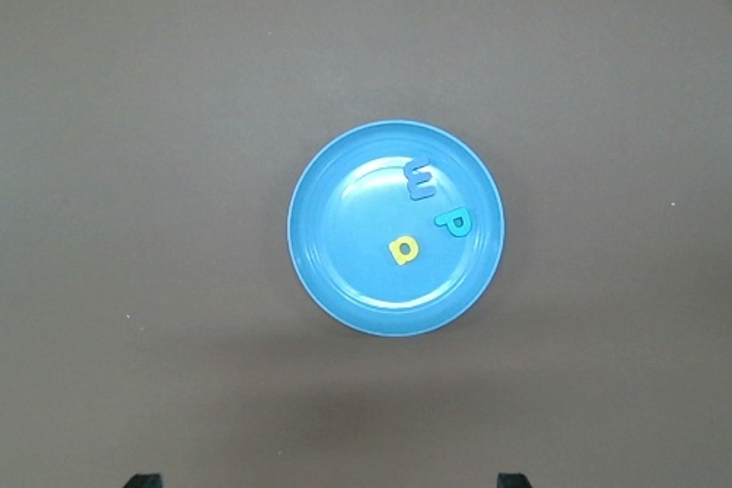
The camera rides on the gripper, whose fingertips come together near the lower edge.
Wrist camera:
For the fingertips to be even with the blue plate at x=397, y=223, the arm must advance 37.7 cm.
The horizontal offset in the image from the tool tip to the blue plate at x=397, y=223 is 3.8 cm to the right.
